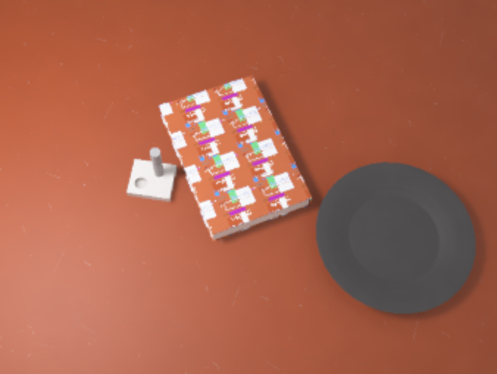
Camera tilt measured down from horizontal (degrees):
65
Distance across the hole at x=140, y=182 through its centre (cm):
2.0
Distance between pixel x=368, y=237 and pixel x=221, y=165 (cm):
24.5
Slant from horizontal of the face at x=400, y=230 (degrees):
0
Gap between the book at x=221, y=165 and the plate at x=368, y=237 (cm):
1.5
